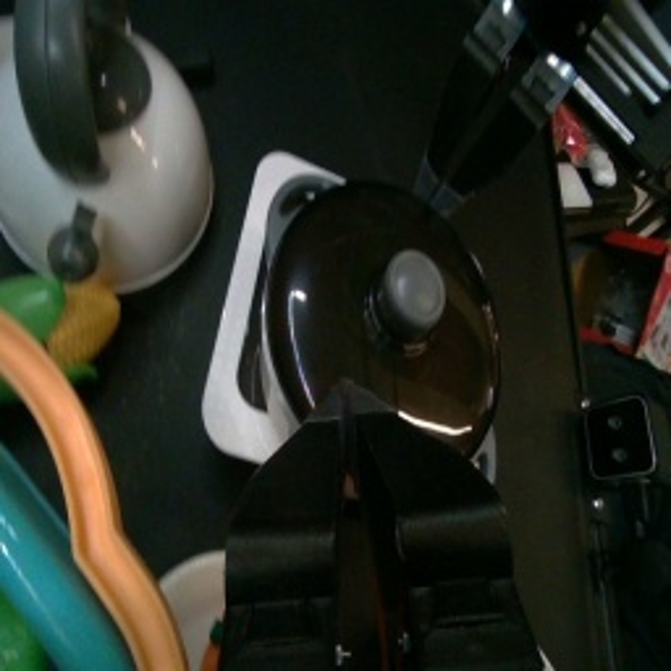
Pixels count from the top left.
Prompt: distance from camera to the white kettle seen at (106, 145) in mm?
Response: 191 millimeters

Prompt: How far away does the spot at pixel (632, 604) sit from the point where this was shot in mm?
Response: 282 millimeters

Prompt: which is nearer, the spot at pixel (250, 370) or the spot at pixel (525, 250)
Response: the spot at pixel (250, 370)

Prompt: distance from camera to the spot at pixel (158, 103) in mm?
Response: 210 millimeters

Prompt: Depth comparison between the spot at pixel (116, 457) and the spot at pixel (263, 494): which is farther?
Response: the spot at pixel (116, 457)

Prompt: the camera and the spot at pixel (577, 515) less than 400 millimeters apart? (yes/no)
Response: yes

